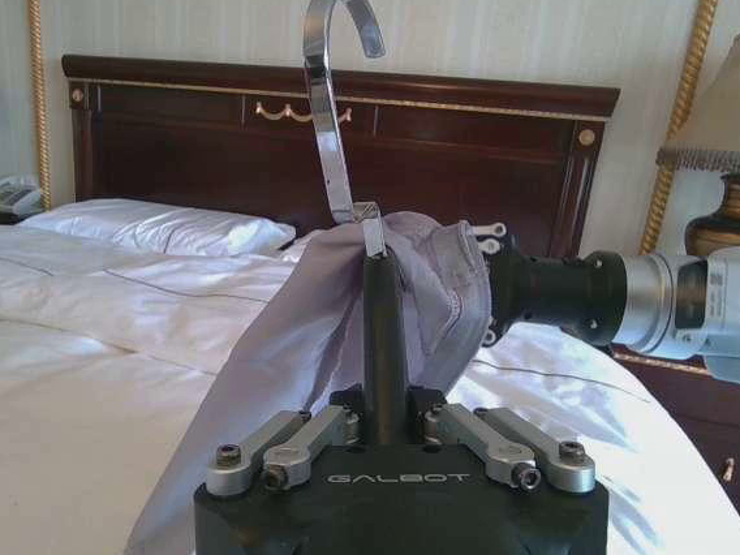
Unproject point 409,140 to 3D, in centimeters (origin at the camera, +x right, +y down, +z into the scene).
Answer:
(12.9, -45.1, 169.4)

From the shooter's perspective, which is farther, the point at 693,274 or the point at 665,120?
the point at 665,120

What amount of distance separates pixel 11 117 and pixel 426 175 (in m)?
1.798

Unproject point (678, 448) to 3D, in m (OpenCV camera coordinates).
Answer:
(0.409, 0.228, 0.686)

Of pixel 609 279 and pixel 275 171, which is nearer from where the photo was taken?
pixel 609 279

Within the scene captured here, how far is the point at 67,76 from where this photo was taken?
75.80 inches

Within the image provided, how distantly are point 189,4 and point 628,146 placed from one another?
1.570 m

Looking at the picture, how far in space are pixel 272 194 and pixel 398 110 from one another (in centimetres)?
53.8

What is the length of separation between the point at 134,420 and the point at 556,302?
0.538 m

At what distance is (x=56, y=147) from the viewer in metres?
2.105

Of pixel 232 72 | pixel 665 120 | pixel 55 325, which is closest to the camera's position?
pixel 55 325

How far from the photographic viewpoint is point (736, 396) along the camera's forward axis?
1.150 metres

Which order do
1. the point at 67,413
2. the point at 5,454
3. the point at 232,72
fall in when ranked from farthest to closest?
1. the point at 232,72
2. the point at 67,413
3. the point at 5,454

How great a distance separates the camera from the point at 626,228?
64.06 inches

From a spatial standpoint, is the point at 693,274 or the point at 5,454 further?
the point at 5,454

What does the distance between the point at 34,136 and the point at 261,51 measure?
1099 mm

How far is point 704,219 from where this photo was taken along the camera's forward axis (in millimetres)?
1391

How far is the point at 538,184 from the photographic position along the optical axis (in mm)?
1627

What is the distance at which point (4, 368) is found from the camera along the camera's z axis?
71.9 cm

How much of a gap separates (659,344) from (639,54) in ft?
4.885

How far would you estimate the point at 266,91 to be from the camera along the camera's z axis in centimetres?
177.0

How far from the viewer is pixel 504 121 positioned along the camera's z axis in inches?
63.20

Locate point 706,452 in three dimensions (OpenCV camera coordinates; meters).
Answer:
(0.777, 0.405, 1.194)
